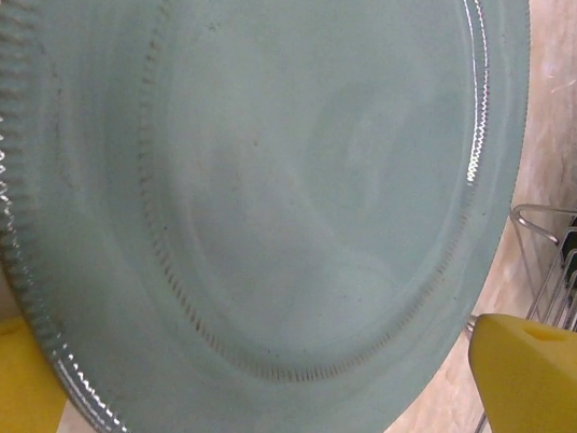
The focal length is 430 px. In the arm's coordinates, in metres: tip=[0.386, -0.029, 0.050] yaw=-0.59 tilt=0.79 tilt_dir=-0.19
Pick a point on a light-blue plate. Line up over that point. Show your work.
Light-blue plate: pixel (251, 121)
Spot straight below the gripper: (209, 294)
Offset right in the picture: about 0.022 m
Offset up in the picture: about 0.045 m
Picture right, in the arm's axes = (cos(yaw), sin(yaw)) = (cos(-0.59), sin(-0.59)) = (0.831, -0.556)
Picture up, in the arm's axes = (-sin(yaw), cos(yaw)) = (0.556, 0.831)
Move = offset right * picture right + offset up * picture up = 0.022 * (0.831, -0.556) + 0.045 * (0.556, 0.831) = (0.043, 0.025) m
Goal = tip + move = (0.386, -0.029) + (0.043, 0.025) = (0.429, -0.004) m
Length of the move = sqrt(0.043^2 + 0.025^2) = 0.050 m
Lined up already (within 0.02 m)? 0.050 >= 0.02, so no
